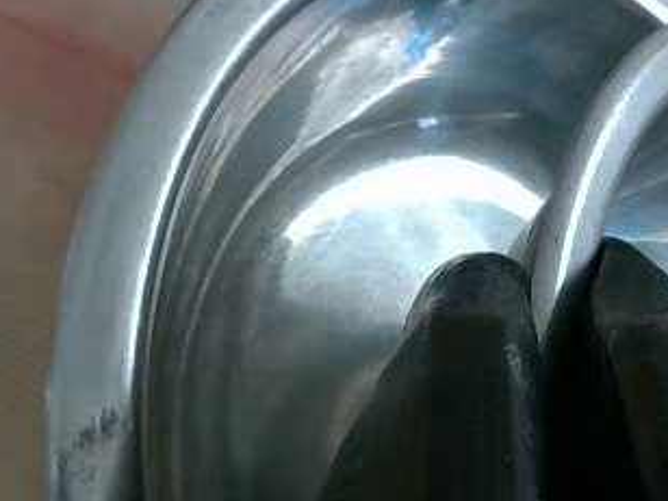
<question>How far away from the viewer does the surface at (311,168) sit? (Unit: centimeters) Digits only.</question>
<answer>15.4</answer>
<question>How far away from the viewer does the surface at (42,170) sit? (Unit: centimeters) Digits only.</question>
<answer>13.4</answer>
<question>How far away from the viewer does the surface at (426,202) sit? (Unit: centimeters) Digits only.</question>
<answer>16.5</answer>
